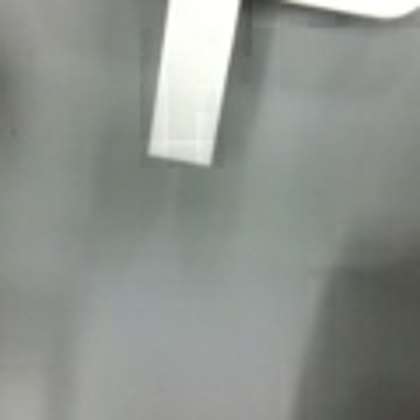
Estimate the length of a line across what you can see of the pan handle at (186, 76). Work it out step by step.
Actual size ≈ 1.9 cm
Edge pixels: (157, 72), (223, 83)
Size in the image = √((223 − 157)² + (83 − 72)²) = 67 px
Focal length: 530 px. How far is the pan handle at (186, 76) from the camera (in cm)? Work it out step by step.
Distance = focal length × actual size / size in the image = 530 × 1.9 / 67 = 15.0 cm
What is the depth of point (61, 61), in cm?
22.3
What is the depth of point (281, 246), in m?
0.250
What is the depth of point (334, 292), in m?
0.258
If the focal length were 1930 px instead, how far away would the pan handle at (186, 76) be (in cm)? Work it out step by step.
Distance = focal length × actual size / size in the image = 1930 × 1.9 / 67 = 54.7 cm
